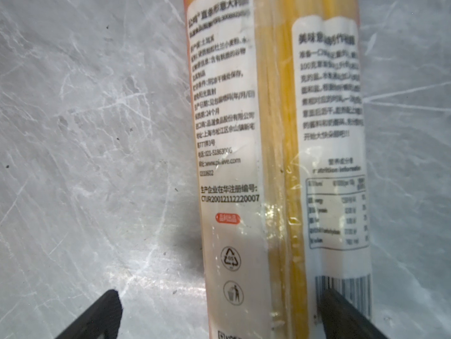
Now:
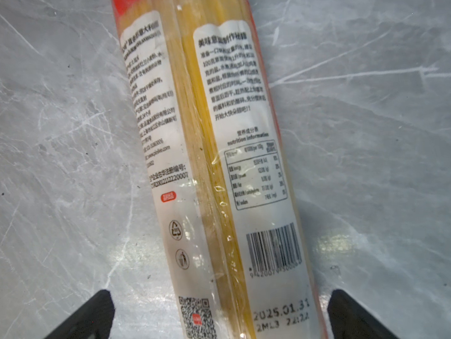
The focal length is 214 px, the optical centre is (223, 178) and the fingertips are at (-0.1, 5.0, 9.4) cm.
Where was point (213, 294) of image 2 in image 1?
out of view
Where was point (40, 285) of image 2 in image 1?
[43, 279]
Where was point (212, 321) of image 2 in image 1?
out of view
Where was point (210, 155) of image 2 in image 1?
[289, 180]
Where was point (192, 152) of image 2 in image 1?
[268, 172]
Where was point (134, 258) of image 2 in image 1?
[159, 268]
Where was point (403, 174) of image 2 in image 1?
out of view
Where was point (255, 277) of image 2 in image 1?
[318, 326]
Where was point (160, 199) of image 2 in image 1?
[214, 218]
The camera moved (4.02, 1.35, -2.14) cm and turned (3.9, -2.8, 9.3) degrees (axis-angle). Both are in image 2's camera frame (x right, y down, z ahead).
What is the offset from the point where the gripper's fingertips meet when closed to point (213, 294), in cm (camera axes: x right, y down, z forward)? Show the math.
Match in image 1: out of view, so can't triangulate
Depth ≈ 11.1 cm
Right of the camera ≈ -0.5 cm
Down from the camera ≈ 5.6 cm
From the fingertips = (right, down, depth) - fingertips = (-0.5, 5.6, 11.1) - (-0.1, 5.0, 9.4) = (-0.4, 0.6, 1.7) cm
Between the fingers? maybe
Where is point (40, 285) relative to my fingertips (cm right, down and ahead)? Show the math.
Match in image 1: (43, 279)
Lens distortion: small
Without the rotation = (43, 279) rotated by (-3.9, 2.8, -9.3) degrees = (73, 321)
Parallax in y = 321 - 285 = 36 px
Pixels from centre = 321 - 178 = 143 px
Depth = (focal length · move down - pixels from centre · move ahead) / parallax = (214 · 1.35 - 143 · (-2.14)) / 36 = (288.9 - (-306.02)) / 36 = 594.92 / 36 = 16.5 cm
Right of the camera ≈ -14.1 cm
Down from the camera ≈ 7.7 cm
From the fingertips = (right, down, depth) - fingertips = (-14.1, 7.7, 16.5) - (-0.1, 5.0, 9.4) = (-14.0, 2.7, 7.1) cm
Between the fingers? no
